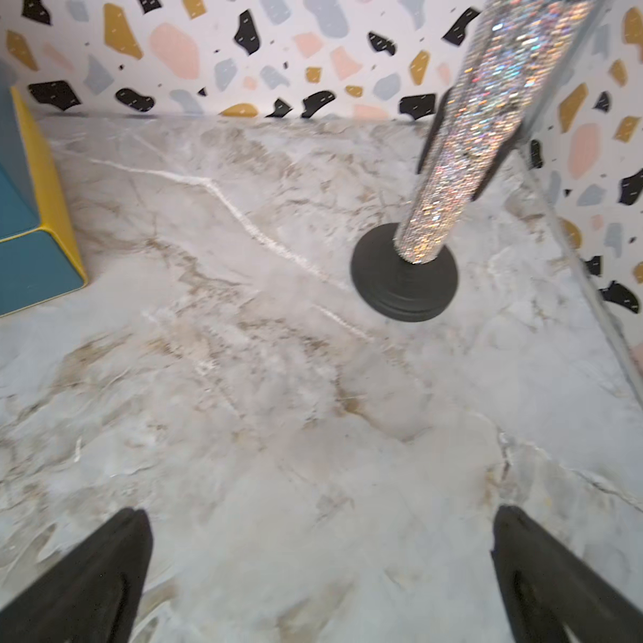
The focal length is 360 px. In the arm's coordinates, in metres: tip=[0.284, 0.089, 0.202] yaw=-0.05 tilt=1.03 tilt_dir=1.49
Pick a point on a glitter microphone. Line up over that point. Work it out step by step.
Glitter microphone: at (477, 128)
Where the gripper would land: (310, 549)
Error right in the image ≈ 0.078 m
Error up in the image ≈ 0.169 m
Image right, in the arm's axes = (cos(yaw), sin(yaw)) = (cos(-0.05), sin(-0.05)) = (0.999, -0.050)
Image up, in the arm's axes = (-sin(yaw), cos(yaw)) = (0.050, 0.999)
Move = error right · image right + error up · image up = 0.078 · (0.999, -0.050) + 0.169 · (0.050, 0.999) = (0.086, 0.165) m
Goal = tip + move = (0.284, 0.089) + (0.086, 0.165) = (0.370, 0.254) m
Distance to move = √(0.086² + 0.165²) = 0.186 m
Lined up to begin with (within 0.02 m)? 0.186 ≥ 0.02, so no
